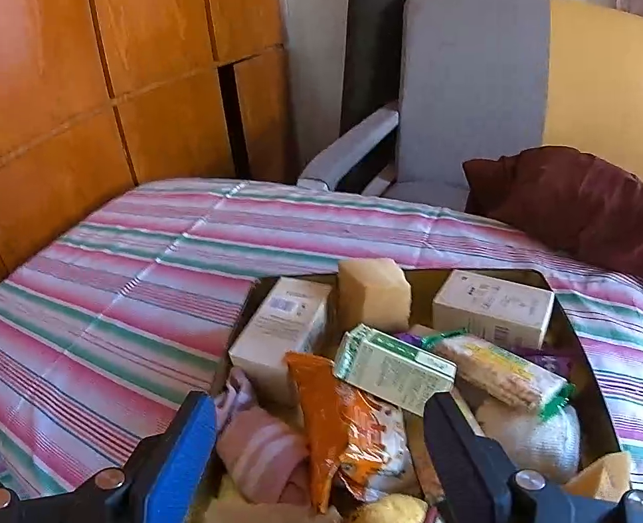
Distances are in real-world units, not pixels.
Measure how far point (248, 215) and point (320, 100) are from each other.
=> 97.9 centimeters
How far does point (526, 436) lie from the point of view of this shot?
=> 21.7 centimeters
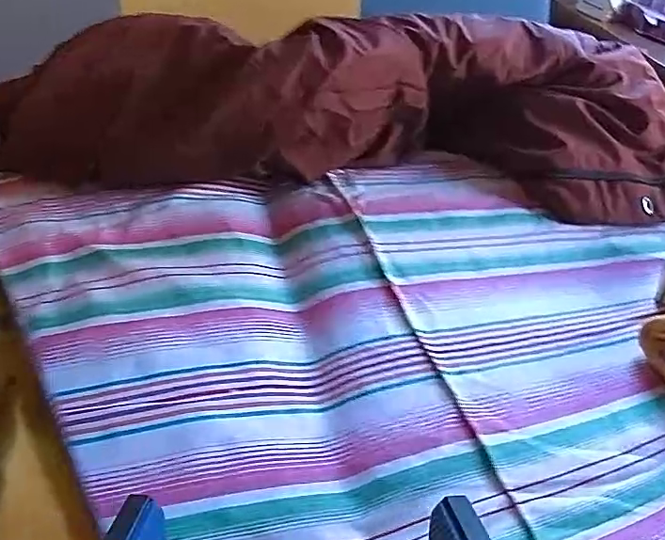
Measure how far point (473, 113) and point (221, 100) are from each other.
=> 23.1 centimeters
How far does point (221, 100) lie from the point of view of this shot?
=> 34.2 centimeters
